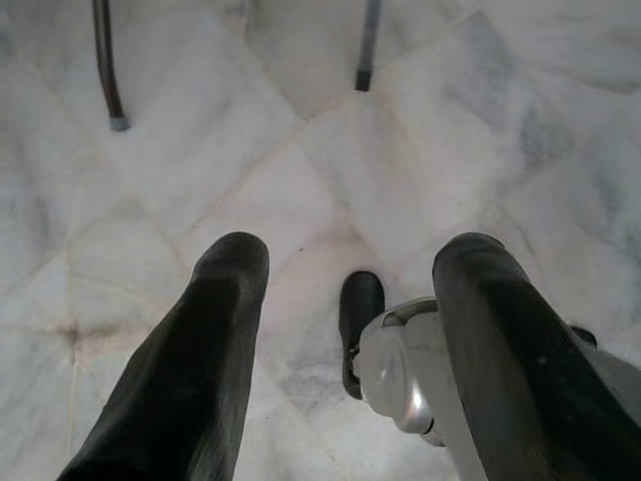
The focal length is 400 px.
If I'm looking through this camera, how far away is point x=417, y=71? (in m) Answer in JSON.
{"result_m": 0.617}

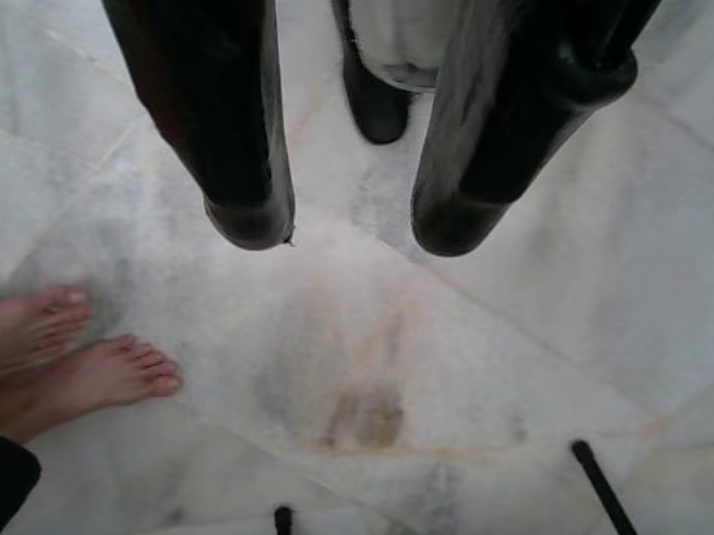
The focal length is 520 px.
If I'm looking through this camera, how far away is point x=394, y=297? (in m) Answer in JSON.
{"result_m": 0.651}

